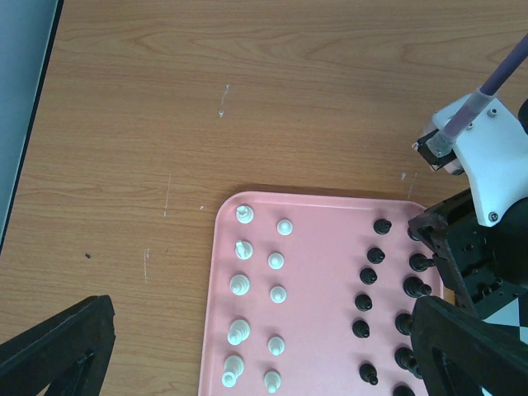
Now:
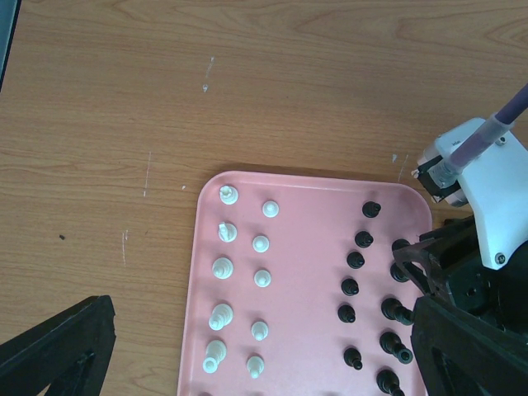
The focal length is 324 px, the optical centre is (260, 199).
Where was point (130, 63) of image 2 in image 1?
[152, 93]
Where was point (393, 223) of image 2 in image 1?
[403, 239]
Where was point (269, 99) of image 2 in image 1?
[281, 123]
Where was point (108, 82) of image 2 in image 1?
[131, 110]
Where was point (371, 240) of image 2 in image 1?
[383, 256]
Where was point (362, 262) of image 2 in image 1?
[375, 278]
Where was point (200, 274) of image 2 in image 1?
[218, 290]
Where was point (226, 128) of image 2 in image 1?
[241, 150]
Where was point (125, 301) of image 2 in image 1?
[147, 317]
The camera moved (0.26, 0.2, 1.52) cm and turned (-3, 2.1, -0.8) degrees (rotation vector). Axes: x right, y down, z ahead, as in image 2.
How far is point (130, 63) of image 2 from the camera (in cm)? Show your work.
Match in image 1: (152, 93)
Lens distortion: small
Without the rotation = (152, 93) rotated by (3, -2.1, 0.8) degrees = (138, 71)
Disparity in x = 138 − 130 = 8 px, too small to triangulate
Estimated depth ≈ 34.3 cm
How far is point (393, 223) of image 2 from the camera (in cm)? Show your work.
Match in image 1: (403, 239)
Lens distortion: small
Without the rotation = (403, 239) rotated by (3, -2.1, 0.8) degrees = (388, 223)
Disparity in x = 388 − 393 = -5 px, too small to triangulate
Estimated depth ≈ 30.9 cm
